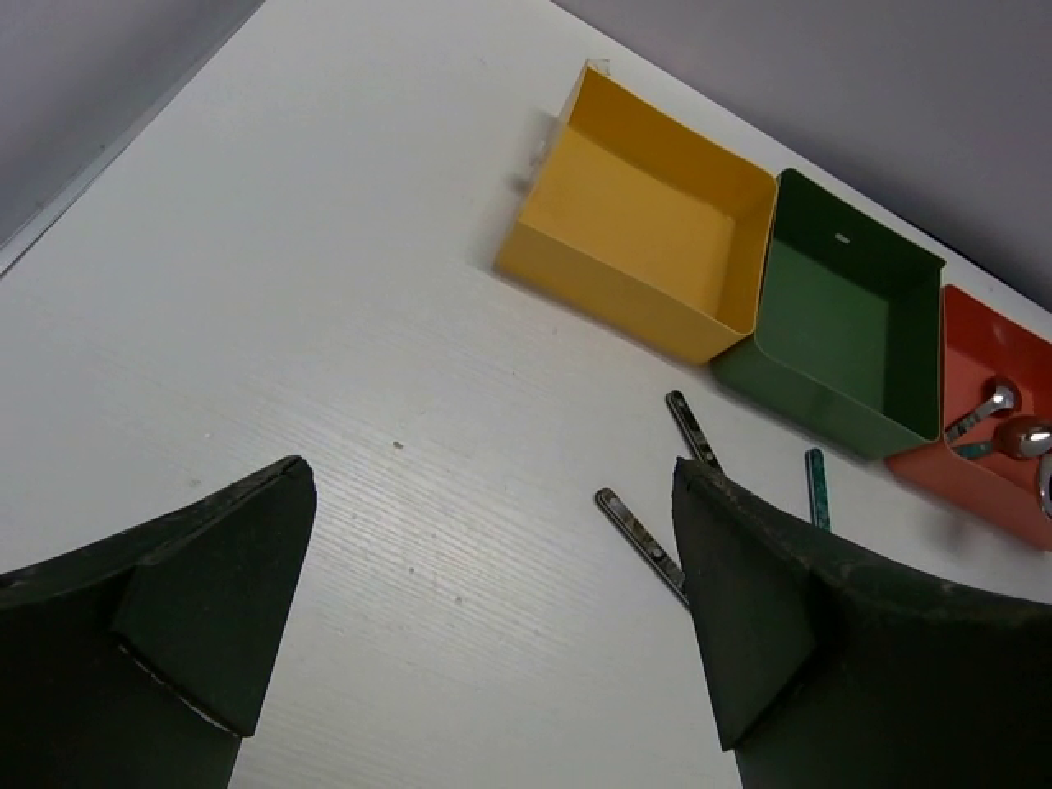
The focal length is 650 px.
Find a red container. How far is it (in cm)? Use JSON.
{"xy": [983, 346], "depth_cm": 64.6}
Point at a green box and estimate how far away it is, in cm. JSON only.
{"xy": [842, 352], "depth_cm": 59.4}
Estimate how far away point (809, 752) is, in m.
0.079
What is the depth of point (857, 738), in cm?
6.9
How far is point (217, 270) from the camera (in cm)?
42.2
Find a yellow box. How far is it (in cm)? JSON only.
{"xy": [641, 229], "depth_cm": 56.5}
